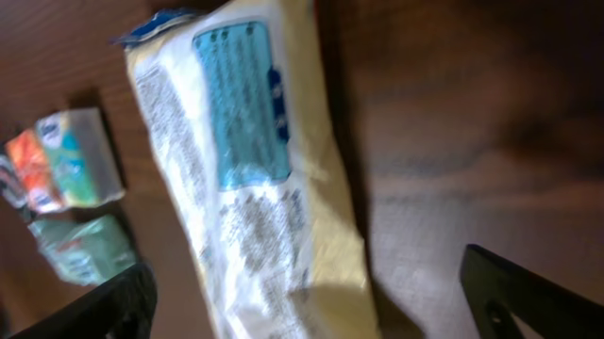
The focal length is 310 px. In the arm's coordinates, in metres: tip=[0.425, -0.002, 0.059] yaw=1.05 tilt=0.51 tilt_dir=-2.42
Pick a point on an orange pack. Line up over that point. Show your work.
Orange pack: at (24, 149)
Spot straight below the gripper: (364, 204)
Offset right in the picture ~ -0.293 m
Offset up in the picture ~ 0.004 m
Picture right, in the arm's axes = (cos(yaw), sin(yaw)) = (cos(1.05), sin(1.05)) = (0.498, 0.867)
Picture up, in the arm's axes = (-sin(yaw), cos(yaw)) = (-0.867, 0.498)
Move = offset right * picture right + offset up * picture up = -0.293 * (0.498, 0.867) + 0.004 * (-0.867, 0.498) = (-0.149, -0.252) m
New position = tip + move = (0.425, -0.002) + (-0.149, -0.252) = (0.276, -0.254) m
Length of the move = sqrt((-0.149)**2 + (-0.252)**2) = 0.293 m
Lined up to begin with (within 0.02 m)? 0.293 >= 0.02, so no
